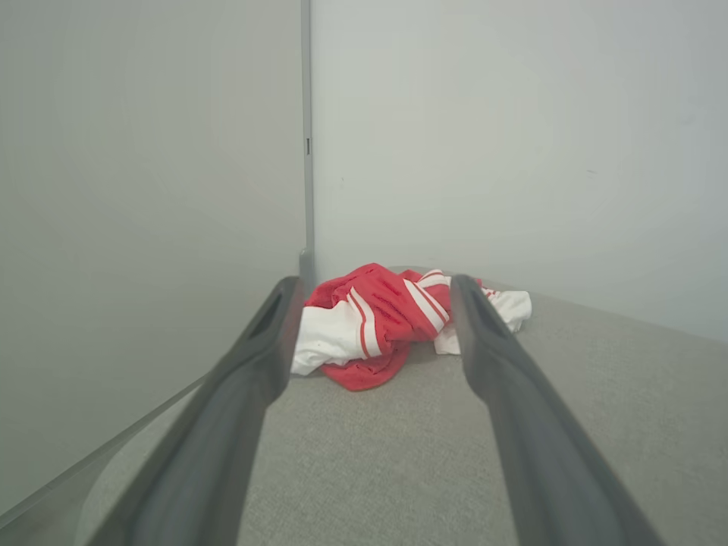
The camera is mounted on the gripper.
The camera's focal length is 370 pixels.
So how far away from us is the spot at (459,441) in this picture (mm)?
287 mm, roughly.

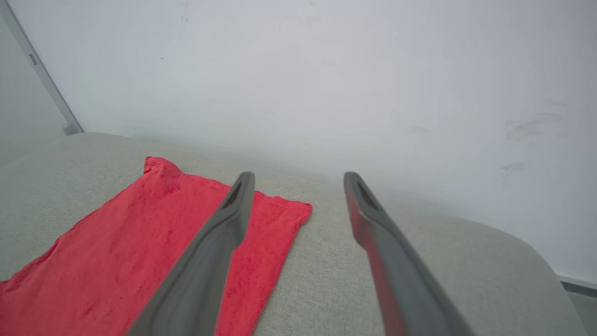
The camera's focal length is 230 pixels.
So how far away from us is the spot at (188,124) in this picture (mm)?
705 mm, roughly.

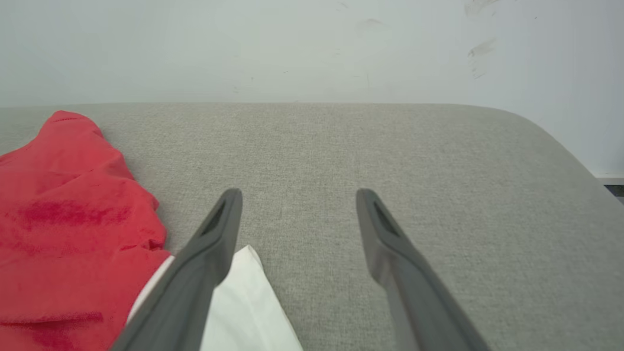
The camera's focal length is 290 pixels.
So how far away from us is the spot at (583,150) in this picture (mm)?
668 mm, roughly.

